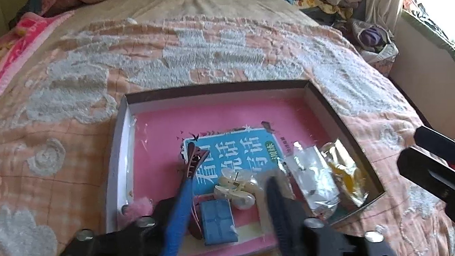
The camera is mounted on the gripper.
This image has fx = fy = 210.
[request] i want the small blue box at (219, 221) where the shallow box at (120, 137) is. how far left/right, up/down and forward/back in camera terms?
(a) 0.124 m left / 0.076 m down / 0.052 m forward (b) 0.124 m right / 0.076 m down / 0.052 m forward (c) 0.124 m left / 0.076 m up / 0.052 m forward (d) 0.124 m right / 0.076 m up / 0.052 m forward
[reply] c
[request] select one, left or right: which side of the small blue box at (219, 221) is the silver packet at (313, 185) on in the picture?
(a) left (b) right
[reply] b
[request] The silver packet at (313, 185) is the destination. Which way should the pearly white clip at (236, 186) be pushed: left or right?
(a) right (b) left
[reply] a
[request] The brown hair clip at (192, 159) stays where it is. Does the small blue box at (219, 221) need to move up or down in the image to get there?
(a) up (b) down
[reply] a
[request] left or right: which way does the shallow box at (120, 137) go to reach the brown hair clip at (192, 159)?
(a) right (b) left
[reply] a
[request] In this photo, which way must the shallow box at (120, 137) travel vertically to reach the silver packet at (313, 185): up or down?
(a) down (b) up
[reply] a
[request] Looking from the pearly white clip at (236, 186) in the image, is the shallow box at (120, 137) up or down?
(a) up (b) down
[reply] a
